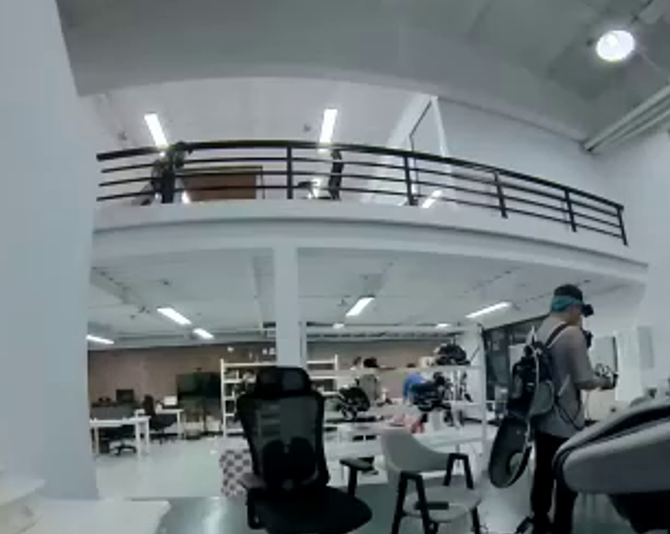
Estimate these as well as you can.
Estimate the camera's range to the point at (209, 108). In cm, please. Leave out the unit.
521.7
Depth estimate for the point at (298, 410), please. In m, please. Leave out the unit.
1.749
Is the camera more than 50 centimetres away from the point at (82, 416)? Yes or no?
Yes
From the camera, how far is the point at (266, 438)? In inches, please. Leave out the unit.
62.8
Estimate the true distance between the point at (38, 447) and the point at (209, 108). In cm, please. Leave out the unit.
559.1
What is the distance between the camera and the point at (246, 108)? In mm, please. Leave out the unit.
5316
